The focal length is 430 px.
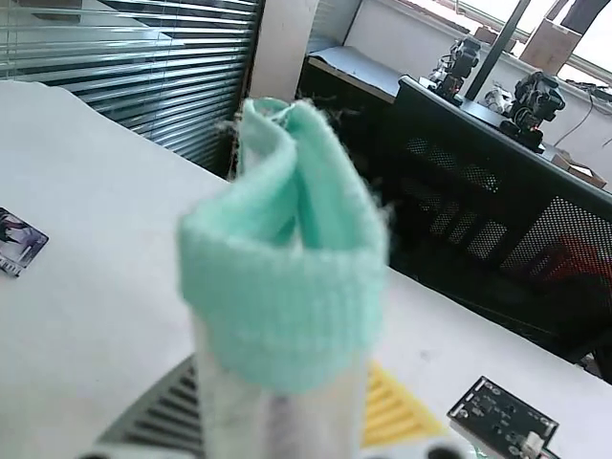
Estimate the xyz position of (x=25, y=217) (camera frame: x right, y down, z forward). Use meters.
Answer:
(-0.243, -0.012, 0.375)

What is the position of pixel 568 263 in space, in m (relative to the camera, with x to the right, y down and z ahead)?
(0.355, 0.043, 0.586)

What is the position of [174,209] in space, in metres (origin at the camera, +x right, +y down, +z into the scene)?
(-0.140, -0.023, 0.460)

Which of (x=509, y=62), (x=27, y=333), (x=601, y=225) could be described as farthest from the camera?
(x=509, y=62)

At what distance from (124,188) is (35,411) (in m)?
0.258

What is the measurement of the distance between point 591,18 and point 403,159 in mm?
1726

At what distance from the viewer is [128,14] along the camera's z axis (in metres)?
0.722

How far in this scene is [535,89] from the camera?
1.115 metres

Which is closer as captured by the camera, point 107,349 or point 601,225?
point 107,349

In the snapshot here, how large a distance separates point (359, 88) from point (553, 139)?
100.2 centimetres

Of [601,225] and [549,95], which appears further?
[549,95]

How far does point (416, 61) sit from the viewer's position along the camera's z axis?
73.62 inches

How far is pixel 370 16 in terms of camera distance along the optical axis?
1.845 metres

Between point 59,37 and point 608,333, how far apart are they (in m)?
0.918

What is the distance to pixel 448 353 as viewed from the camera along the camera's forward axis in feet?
1.412

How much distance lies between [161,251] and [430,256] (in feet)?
1.398

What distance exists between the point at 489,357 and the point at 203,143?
3.025 feet

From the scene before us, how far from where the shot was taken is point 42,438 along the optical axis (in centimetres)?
24.2

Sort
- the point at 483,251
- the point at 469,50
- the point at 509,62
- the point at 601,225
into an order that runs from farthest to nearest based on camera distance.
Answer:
the point at 509,62
the point at 469,50
the point at 483,251
the point at 601,225

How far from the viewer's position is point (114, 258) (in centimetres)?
37.3

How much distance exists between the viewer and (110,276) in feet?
1.165

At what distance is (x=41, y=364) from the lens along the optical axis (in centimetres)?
27.7

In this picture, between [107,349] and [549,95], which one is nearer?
[107,349]
